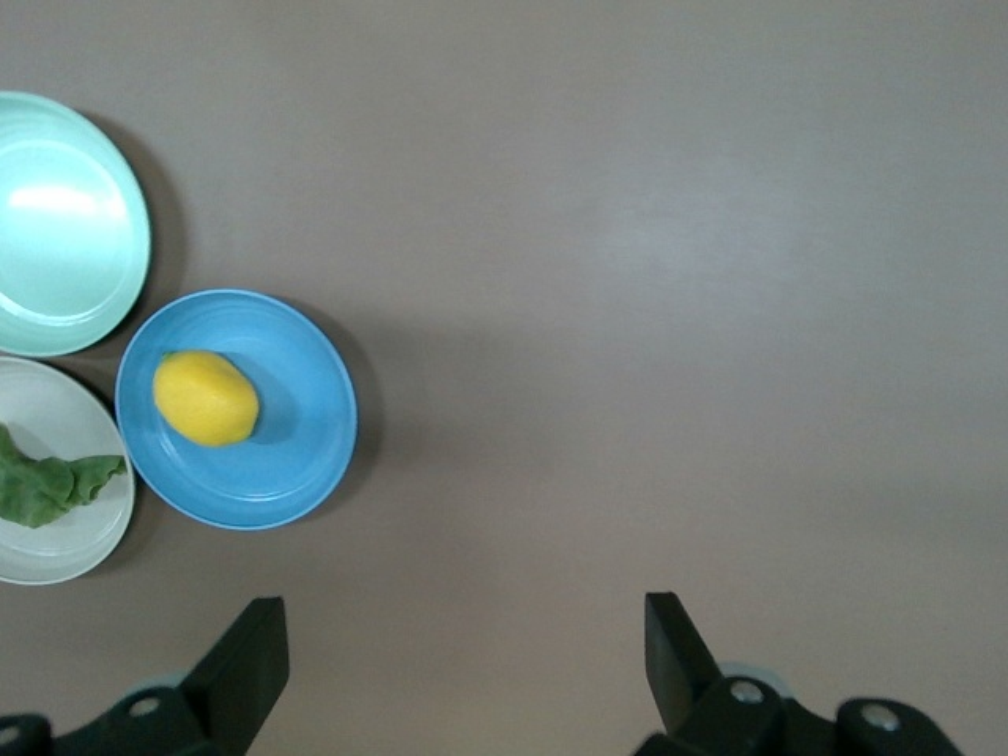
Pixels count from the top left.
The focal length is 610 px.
To slide the lemon until it touches the lettuce, which way, left or right, must the lemon be pushed as seen in the image?
=> left
If the arm must approach the lemon from the side without crossing over the lettuce in the image, should it come from the right or left?
=> right
